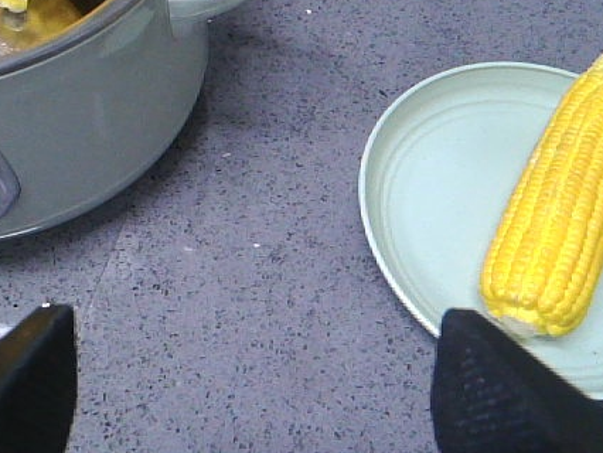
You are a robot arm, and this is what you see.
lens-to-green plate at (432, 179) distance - 39.7 centimeters
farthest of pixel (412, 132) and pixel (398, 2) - Pixel (398, 2)
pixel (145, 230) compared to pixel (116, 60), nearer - Pixel (116, 60)
